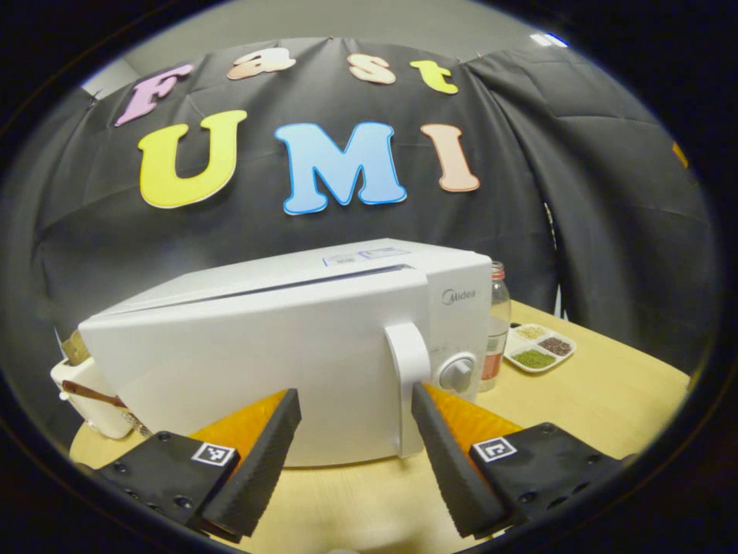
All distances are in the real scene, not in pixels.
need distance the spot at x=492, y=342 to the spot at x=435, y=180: 63.0 cm
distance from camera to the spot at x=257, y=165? 55.6 cm
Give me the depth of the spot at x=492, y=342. 31.3 cm
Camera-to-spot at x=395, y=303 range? 15.9 cm
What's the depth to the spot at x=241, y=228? 56.1 cm
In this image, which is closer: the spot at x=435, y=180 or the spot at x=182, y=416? the spot at x=182, y=416
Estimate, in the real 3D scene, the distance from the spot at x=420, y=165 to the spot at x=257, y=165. 49.9 cm
